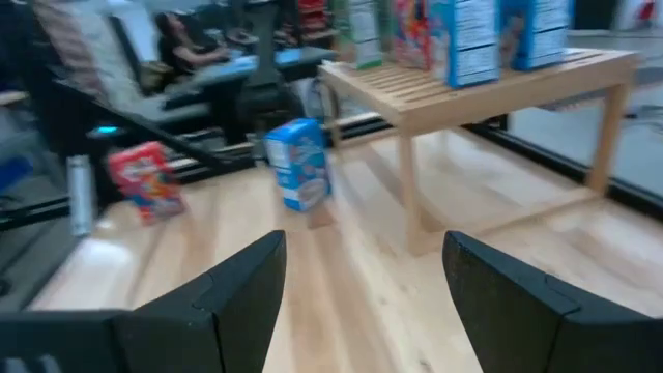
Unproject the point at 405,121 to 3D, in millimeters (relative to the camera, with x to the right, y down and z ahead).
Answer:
(65, -62, 305)

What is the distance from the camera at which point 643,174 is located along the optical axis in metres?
2.049

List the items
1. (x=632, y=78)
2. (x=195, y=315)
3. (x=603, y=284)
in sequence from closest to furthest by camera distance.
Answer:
(x=195, y=315), (x=603, y=284), (x=632, y=78)

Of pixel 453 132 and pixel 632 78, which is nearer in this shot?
pixel 632 78

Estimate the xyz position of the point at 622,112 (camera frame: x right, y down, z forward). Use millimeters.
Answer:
(314, -84, 360)

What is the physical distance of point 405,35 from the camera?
44.3 centimetres

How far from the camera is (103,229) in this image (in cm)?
59.3

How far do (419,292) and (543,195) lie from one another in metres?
0.246

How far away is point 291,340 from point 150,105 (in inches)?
51.01

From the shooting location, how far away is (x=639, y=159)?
220.4cm

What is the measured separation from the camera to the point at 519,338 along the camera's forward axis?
0.069 metres

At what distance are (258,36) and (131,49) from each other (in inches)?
136.66

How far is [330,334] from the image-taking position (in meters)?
0.315

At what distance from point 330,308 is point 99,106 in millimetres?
574

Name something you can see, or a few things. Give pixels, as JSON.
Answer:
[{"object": "person", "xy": [182, 37]}]

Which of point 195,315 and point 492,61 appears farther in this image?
point 492,61

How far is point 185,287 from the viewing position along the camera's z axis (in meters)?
0.067

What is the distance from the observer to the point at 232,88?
108.1 centimetres
